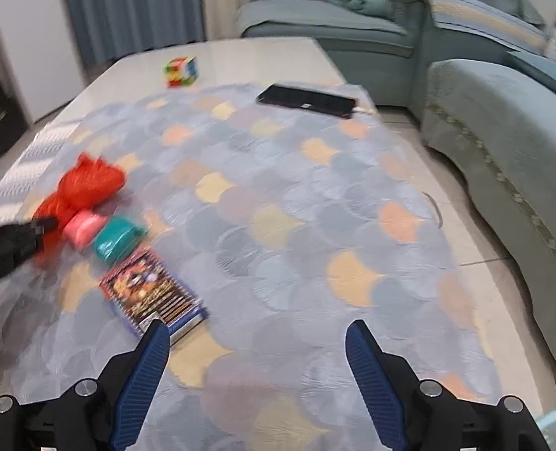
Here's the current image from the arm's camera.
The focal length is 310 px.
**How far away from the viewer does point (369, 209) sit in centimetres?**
32.2 centimetres

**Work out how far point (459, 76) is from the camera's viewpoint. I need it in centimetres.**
82.5 centimetres

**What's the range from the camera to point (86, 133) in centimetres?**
47.7 centimetres

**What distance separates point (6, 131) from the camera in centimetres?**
132.5 centimetres

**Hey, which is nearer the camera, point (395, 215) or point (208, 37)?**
point (395, 215)

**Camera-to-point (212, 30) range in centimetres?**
180.3 centimetres

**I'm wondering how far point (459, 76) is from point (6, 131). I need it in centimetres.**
235.2 centimetres

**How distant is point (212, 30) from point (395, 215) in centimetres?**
208.1 centimetres

